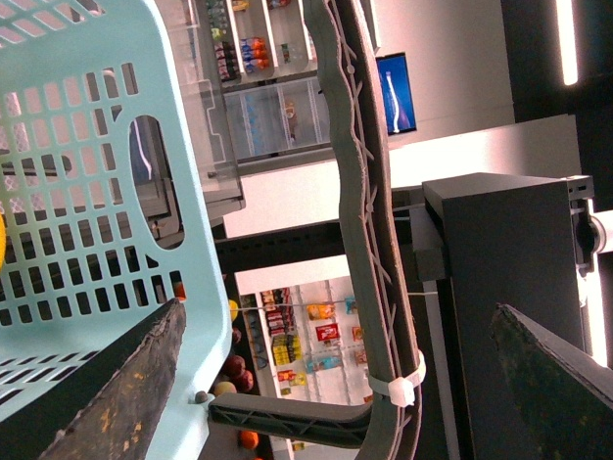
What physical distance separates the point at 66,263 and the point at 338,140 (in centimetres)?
27.2

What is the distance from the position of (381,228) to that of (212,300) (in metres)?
0.22

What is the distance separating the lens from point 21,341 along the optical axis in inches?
11.85

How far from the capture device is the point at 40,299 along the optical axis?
30.0 cm

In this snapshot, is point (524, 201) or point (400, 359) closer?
point (400, 359)

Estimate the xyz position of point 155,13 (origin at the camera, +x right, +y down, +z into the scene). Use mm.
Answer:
(-113, -162, 290)

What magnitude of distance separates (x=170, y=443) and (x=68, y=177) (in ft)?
0.78

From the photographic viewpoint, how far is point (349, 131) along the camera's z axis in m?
0.12

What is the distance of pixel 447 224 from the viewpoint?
350 millimetres

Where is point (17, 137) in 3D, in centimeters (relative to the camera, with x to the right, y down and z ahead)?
(-22.8, -7.3, 30.3)

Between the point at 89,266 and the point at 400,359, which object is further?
the point at 89,266

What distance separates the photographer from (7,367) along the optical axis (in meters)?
0.27

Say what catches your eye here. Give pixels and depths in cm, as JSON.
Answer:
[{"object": "basket", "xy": [80, 190], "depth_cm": 31.2}]

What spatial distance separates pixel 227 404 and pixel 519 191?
285mm

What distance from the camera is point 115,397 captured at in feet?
0.23

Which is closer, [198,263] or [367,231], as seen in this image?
[367,231]

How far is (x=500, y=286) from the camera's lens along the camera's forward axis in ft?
1.13

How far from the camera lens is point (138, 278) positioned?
1.005 feet
